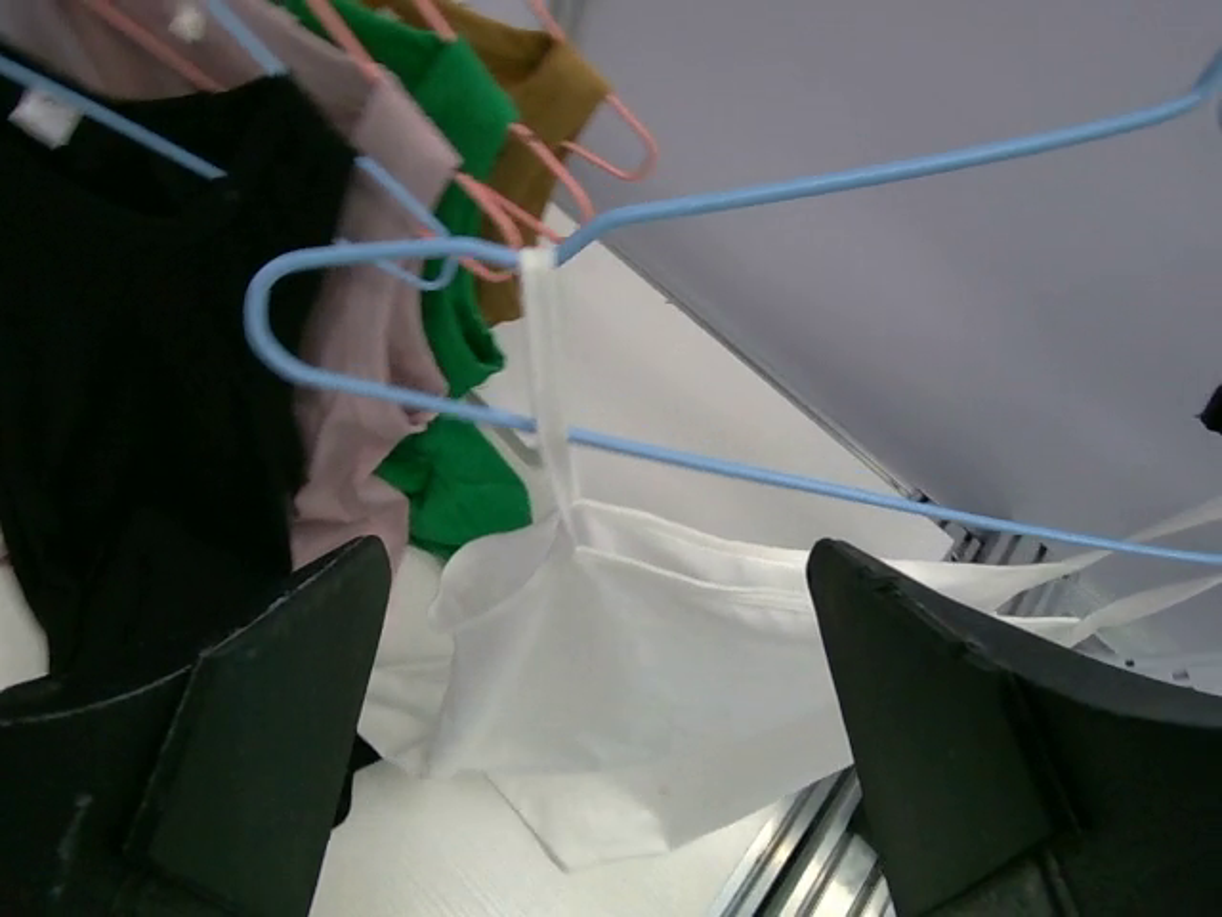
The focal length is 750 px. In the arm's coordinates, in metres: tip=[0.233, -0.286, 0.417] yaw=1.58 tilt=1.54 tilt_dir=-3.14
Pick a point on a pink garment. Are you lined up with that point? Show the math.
Pink garment: pixel (367, 333)
Going straight down, the gripper lands at: (427, 891)
Offset right in the picture: about -0.089 m
Offset up in the picture: about 0.226 m
Picture right, in the arm's axes = (cos(yaw), sin(yaw)) = (cos(1.58), sin(1.58)) = (-0.009, 1.000)
Picture up, in the arm's axes = (-sin(yaw), cos(yaw)) = (-1.000, -0.009)
Move = offset right * picture right + offset up * picture up = -0.089 * (-0.009, 1.000) + 0.226 * (-1.000, -0.009) = (-0.225, -0.091) m
Goal = tip + move = (0.233, -0.286) + (-0.225, -0.091) = (0.008, -0.377) m
Distance to move = sqrt((-0.225)^2 + (-0.091)^2) = 0.243 m
Lined up (within 0.02 m)? 0.243 >= 0.02, so no
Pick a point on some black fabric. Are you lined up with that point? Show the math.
Black fabric: pixel (142, 411)
Going straight down, the gripper lands at: (427, 891)
Offset right in the picture: about -0.210 m
Offset up in the picture: about 0.208 m
Picture right, in the arm's axes = (cos(yaw), sin(yaw)) = (cos(1.58), sin(1.58)) = (-0.009, 1.000)
Picture up, in the arm's axes = (-sin(yaw), cos(yaw)) = (-1.000, -0.009)
Move = offset right * picture right + offset up * picture up = -0.210 * (-0.009, 1.000) + 0.208 * (-1.000, -0.009) = (-0.206, -0.212) m
Goal = tip + move = (0.233, -0.286) + (-0.206, -0.212) = (0.027, -0.498) m
Distance to move = sqrt((-0.206)^2 + (-0.212)^2) = 0.296 m
Lined up (within 0.02 m)? 0.296 >= 0.02, so no
